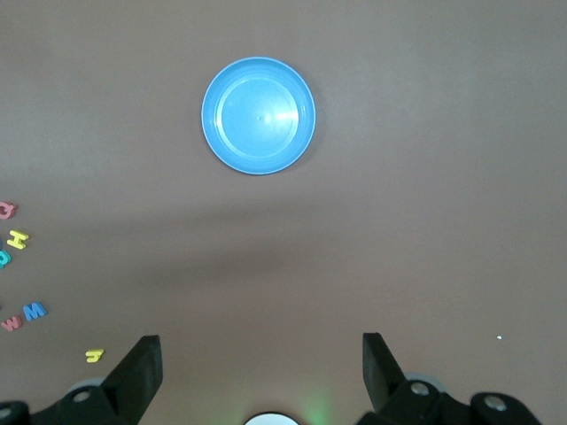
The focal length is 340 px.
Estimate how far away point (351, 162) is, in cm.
62.0
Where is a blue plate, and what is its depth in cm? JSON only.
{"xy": [259, 105], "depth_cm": 60.3}
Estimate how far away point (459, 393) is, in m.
0.704
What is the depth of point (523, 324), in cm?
66.9
